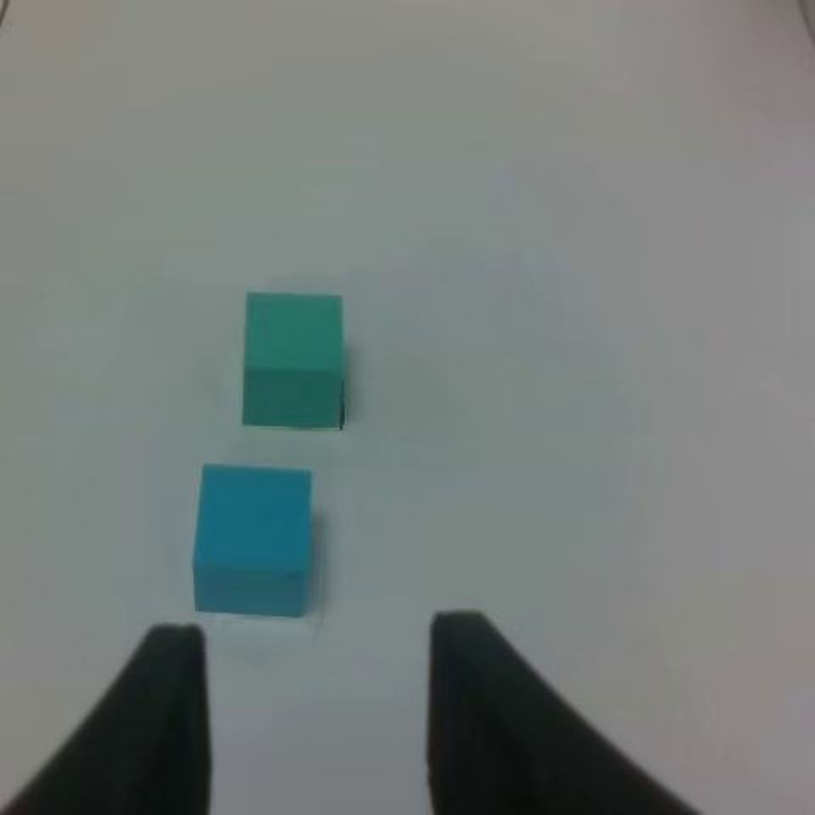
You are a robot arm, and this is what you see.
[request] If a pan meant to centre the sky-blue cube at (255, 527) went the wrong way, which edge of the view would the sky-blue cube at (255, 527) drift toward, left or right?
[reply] left
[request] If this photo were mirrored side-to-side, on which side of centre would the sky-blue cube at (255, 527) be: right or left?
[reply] right
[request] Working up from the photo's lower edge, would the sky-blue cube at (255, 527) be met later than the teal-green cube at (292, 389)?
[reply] no
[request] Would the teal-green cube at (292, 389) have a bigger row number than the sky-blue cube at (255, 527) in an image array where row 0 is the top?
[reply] no
